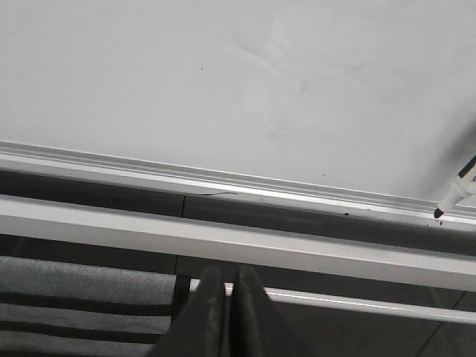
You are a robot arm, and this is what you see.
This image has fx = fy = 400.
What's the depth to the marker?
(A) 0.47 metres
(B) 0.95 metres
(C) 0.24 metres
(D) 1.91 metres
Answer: (C)
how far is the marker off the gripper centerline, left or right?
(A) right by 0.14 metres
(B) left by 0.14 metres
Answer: (A)
